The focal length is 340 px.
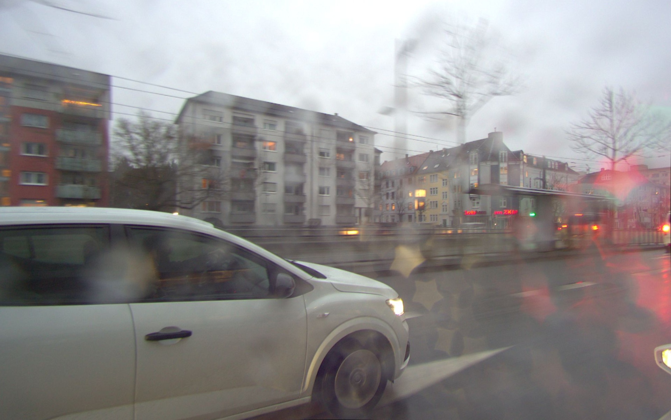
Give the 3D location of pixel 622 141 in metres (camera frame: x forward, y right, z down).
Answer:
(19.19, 15.85, -3.81)

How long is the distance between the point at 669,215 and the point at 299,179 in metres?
38.1

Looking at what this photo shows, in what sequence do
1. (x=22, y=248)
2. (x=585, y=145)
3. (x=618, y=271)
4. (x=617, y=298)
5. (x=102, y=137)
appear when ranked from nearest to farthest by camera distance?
(x=22, y=248)
(x=617, y=298)
(x=618, y=271)
(x=585, y=145)
(x=102, y=137)

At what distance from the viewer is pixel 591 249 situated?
15178 millimetres

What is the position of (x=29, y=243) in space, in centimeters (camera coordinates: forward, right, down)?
(181, -163, 16)

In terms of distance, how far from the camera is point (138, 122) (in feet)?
109

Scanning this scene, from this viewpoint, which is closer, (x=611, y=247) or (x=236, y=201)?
(x=611, y=247)

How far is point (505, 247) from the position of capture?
13.0 meters

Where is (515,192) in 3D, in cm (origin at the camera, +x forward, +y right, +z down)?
(1348, 694, -76)

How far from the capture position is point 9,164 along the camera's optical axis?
3167cm

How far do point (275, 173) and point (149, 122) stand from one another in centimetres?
1611

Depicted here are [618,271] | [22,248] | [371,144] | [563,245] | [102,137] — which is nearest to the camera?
[22,248]

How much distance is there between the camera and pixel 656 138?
59.7 ft

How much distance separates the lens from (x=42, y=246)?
1.85 m

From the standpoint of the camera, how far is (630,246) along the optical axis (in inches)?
694

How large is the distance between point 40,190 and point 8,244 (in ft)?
134

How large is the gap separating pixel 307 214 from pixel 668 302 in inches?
1700

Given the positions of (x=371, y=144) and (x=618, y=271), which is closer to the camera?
(x=618, y=271)

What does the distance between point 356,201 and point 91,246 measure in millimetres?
50967

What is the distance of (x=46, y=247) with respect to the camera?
1.84 meters

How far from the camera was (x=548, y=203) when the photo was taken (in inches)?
579

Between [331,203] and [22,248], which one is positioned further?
[331,203]

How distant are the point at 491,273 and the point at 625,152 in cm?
1647
